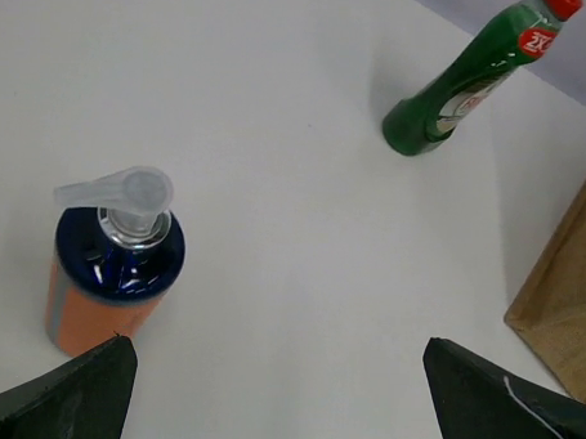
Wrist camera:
* **remaining gripper advance to the green bottle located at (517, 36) (inches):** 13.0
* **L/R of the green bottle w.r.t. gripper:** right
